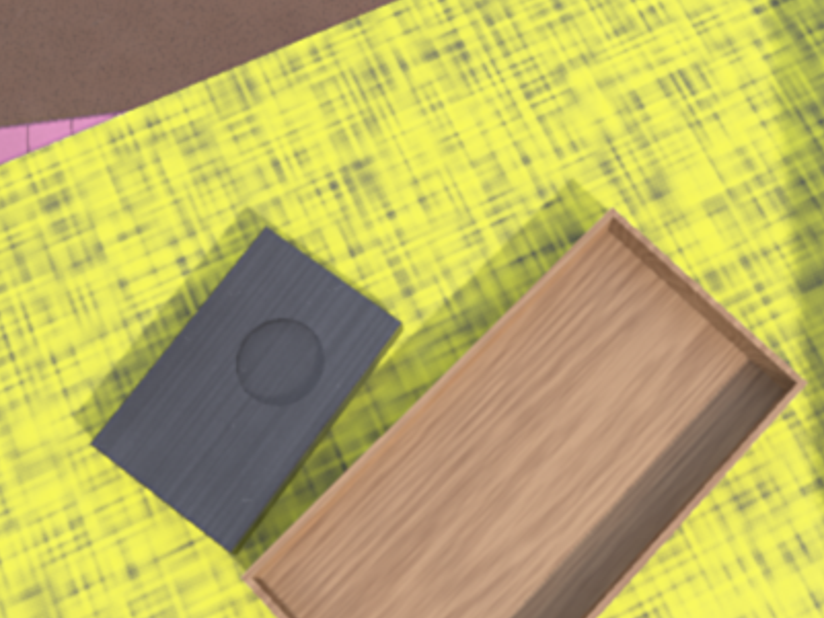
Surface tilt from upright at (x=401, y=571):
90°
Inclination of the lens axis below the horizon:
76°
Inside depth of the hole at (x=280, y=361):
4 millimetres
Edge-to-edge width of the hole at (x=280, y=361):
23 millimetres
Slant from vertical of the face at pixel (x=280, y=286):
90°
